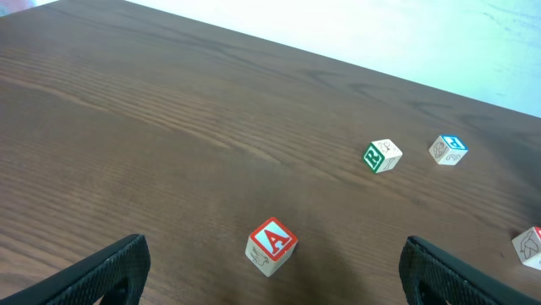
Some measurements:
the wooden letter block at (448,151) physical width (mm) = 41
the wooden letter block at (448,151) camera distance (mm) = 365
